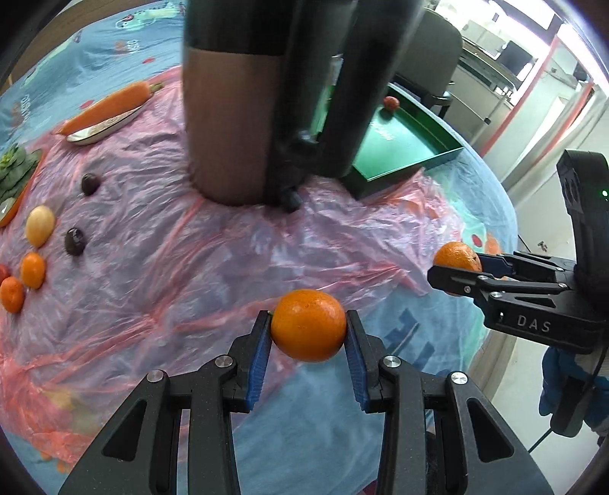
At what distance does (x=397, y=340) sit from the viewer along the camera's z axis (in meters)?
0.197

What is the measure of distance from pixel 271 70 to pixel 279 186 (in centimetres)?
11.5

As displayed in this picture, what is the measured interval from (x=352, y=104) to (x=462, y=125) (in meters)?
1.754

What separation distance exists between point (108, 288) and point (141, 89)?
1.097ft

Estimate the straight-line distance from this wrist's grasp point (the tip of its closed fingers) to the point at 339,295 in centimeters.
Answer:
7.2

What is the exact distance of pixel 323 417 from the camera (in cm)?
15.9

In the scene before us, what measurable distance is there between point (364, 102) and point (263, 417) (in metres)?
0.219

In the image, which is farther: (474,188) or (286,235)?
(474,188)

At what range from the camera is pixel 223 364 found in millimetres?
73

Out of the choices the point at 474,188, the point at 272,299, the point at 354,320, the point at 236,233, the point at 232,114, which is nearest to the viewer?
the point at 354,320

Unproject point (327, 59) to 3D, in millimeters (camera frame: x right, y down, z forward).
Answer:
(13, -121, 105)

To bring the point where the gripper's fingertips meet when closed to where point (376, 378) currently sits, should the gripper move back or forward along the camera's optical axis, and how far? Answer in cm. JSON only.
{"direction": "back", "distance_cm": 6.3}

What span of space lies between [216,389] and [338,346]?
2.40 inches

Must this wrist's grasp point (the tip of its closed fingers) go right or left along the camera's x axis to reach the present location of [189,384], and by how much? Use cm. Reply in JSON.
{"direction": "left", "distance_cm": 4.1}

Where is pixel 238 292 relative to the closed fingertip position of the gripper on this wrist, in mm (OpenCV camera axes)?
(-54, -6, 49)

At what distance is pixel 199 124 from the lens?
155 millimetres

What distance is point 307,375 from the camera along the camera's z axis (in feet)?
0.565

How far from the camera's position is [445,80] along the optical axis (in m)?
0.730

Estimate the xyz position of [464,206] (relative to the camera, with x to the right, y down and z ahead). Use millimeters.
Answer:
(250, -79, 301)

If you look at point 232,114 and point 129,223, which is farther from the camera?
point 129,223

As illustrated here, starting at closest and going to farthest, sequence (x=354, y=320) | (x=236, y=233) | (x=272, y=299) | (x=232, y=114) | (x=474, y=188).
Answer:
(x=354, y=320) < (x=232, y=114) < (x=272, y=299) < (x=236, y=233) < (x=474, y=188)

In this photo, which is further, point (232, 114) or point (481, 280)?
point (232, 114)

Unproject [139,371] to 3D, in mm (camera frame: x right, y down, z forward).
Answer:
(-135, 92, 136)

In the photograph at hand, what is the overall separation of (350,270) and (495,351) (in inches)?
42.69

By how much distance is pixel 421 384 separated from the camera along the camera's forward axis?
0.198 ft

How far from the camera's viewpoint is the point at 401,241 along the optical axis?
0.223 m

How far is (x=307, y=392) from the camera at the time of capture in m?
0.166
